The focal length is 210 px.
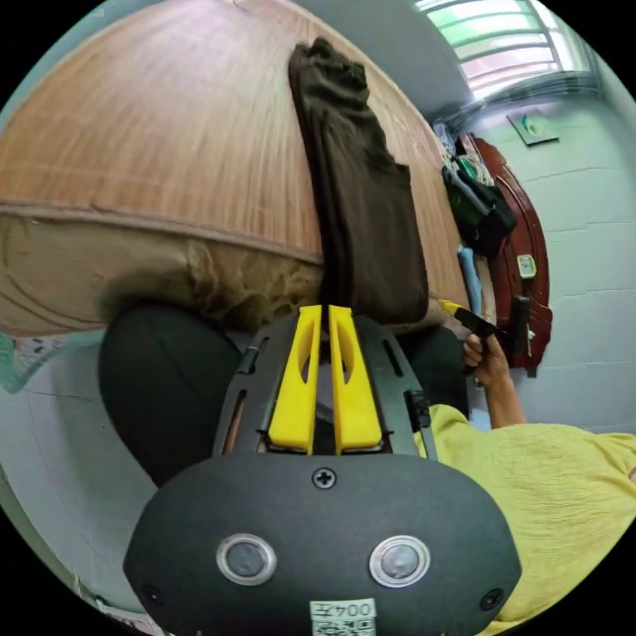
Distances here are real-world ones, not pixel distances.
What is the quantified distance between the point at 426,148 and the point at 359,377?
52.17 inches

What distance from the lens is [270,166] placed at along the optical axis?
21.7 cm

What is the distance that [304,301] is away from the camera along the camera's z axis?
10.67 inches

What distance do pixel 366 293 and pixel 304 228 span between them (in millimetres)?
115

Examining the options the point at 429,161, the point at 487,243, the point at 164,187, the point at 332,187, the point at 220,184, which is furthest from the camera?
the point at 487,243

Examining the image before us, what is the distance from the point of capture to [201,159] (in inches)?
6.34

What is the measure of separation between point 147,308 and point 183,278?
45 millimetres

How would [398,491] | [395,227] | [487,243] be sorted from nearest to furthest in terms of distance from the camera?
[398,491], [395,227], [487,243]

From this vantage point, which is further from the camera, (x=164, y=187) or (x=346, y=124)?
(x=346, y=124)

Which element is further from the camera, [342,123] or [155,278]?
[342,123]

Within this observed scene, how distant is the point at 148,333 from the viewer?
149mm

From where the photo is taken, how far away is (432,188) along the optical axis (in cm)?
73.4

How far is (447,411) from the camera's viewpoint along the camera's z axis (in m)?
0.31

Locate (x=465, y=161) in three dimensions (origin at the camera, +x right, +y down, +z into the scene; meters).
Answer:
(1.094, -1.161, 1.090)

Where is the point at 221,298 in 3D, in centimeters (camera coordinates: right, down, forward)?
(-10.1, -2.0, 21.1)

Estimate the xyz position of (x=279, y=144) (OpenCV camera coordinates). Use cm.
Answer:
(-5.4, -23.3, 22.8)

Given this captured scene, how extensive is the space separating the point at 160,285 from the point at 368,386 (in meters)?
0.19

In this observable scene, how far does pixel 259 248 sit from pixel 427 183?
0.84 metres

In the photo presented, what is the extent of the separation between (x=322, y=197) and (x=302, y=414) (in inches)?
10.79

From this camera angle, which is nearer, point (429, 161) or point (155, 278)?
point (155, 278)

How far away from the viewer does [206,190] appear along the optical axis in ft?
0.54

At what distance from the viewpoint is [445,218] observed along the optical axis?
79.1 cm

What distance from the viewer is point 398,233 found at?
0.34 m
